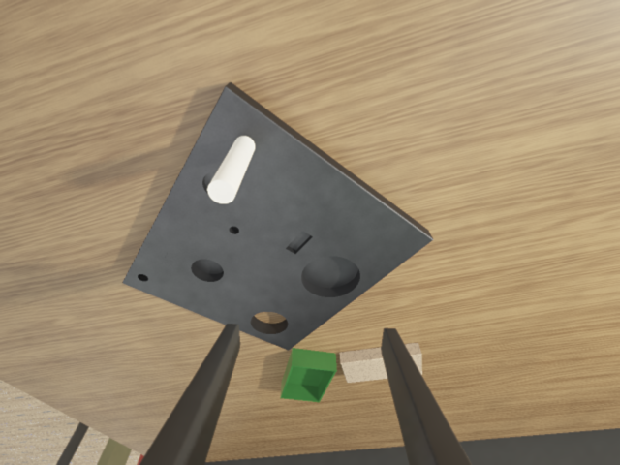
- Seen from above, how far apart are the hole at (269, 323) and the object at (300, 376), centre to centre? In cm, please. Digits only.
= 10.6
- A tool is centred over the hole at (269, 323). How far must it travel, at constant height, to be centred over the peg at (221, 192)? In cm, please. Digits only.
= 16.2
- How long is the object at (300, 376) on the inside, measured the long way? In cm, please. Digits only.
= 7.2
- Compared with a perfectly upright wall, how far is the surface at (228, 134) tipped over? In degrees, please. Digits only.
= 90
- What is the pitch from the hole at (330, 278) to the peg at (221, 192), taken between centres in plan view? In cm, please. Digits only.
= 11.6
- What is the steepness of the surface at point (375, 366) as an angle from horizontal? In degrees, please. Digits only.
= 0
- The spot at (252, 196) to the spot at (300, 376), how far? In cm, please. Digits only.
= 24.8
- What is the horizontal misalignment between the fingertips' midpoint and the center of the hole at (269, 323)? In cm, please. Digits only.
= 11.6
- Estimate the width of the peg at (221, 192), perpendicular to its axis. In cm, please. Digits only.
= 1.1
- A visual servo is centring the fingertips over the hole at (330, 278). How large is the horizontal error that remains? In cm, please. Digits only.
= 5.3
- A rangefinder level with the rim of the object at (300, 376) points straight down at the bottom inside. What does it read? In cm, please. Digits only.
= 1.7
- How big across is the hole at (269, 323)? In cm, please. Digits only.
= 3.4
